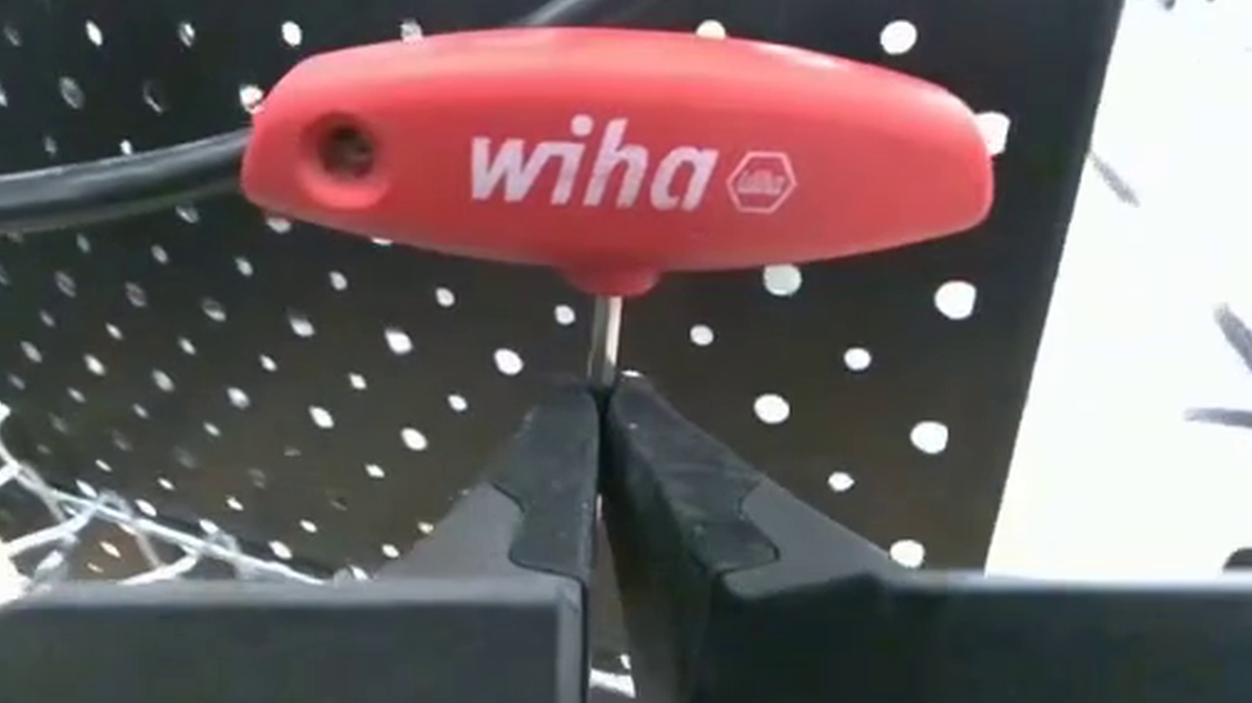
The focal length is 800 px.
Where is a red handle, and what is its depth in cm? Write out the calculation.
Pixel: (619, 157)
Opposite edges: (246, 162), (988, 162)
Size in pixels = 988 - 246 = 742 px
Actual size ≈ 8.0 cm
Depth = focal length × actual size / size in pixels = 800 × 8.0 / 742 = 8.6 cm
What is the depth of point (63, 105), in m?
0.205
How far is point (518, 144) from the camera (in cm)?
8.1
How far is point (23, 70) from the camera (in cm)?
20.4
